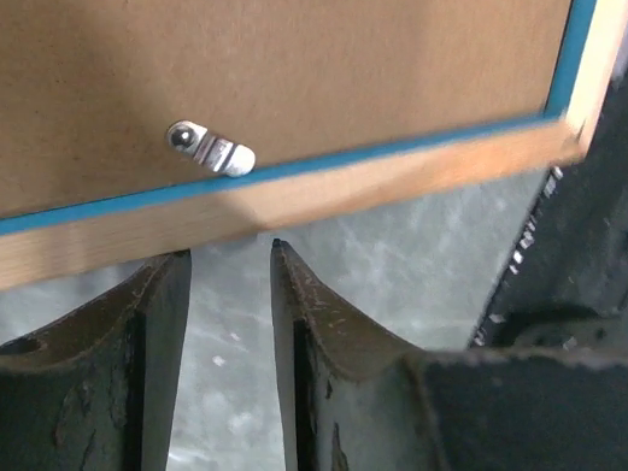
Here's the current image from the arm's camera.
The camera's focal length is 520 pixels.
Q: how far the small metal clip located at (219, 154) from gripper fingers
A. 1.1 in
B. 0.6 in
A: A.
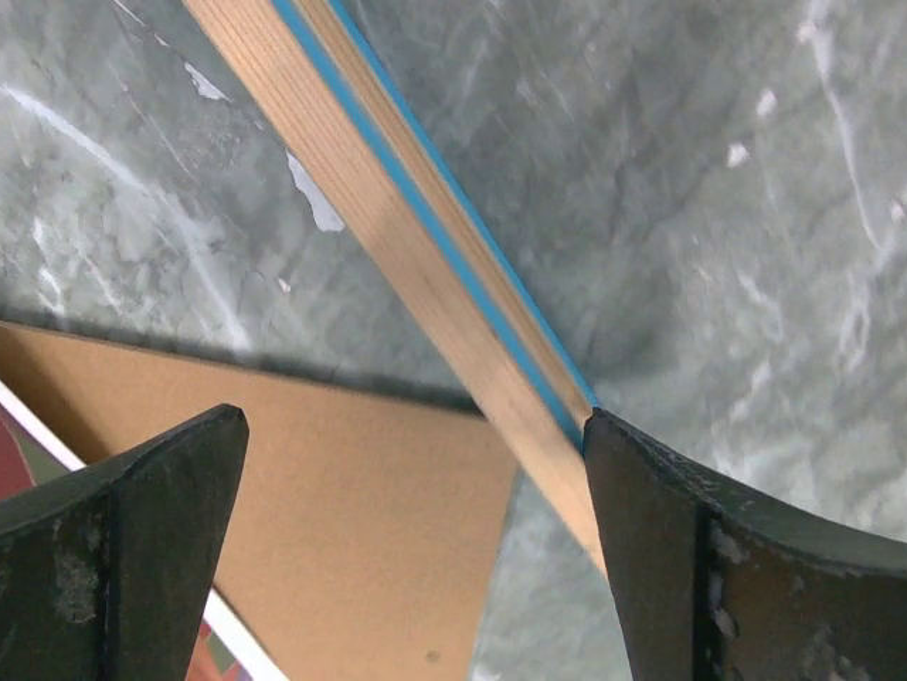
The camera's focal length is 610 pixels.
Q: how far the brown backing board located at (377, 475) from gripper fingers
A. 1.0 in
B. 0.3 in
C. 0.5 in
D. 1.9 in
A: D.
